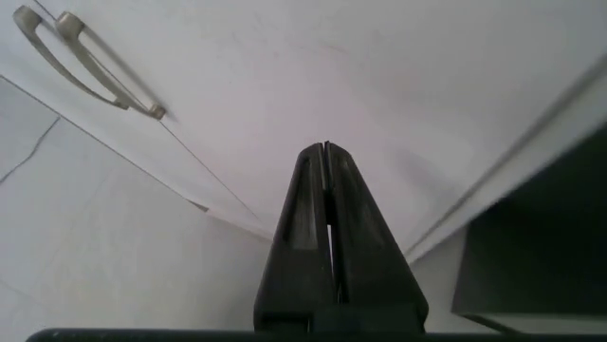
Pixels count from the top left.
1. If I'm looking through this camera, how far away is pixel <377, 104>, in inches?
Approximately 6.7 inches
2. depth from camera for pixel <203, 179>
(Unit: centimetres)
Approximately 50.8 centimetres
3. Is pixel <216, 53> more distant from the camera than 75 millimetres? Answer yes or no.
Yes
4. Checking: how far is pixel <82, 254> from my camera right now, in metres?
Approximately 1.054 metres
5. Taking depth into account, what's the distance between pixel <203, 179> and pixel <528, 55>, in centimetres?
Approximately 46.7 centimetres
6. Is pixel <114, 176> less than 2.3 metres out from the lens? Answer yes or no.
Yes
